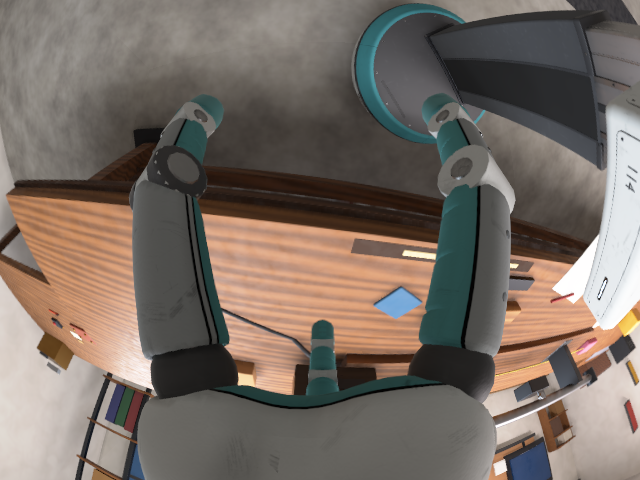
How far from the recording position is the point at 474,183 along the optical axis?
2.03 inches

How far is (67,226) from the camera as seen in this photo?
509mm

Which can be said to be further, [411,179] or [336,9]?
[411,179]

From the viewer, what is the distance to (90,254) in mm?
578

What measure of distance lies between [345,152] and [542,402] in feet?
5.614

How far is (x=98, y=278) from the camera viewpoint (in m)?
0.647

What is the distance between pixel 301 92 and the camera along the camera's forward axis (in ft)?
3.302

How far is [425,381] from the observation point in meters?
0.035

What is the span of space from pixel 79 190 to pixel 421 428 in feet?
2.905

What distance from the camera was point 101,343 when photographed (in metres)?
1.027

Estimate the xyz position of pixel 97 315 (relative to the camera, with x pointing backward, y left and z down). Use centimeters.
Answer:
(-81.4, 103.7, 35.2)

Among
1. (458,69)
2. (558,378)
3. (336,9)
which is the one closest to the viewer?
(458,69)

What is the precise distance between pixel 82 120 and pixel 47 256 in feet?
3.189

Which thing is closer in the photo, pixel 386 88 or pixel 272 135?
pixel 386 88

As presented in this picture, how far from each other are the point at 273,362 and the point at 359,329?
40.4 cm

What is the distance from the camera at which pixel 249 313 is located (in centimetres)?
70.3

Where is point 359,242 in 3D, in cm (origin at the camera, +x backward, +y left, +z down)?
(-53.7, -8.5, 0.5)

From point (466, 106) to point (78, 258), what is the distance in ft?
5.091

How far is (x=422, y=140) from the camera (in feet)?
3.024

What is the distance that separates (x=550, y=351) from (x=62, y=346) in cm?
394.7

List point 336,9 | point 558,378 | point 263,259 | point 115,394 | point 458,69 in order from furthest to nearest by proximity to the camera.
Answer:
1. point 115,394
2. point 558,378
3. point 336,9
4. point 458,69
5. point 263,259

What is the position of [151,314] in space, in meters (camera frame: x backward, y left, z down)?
(-0.039, 0.032, 0.014)
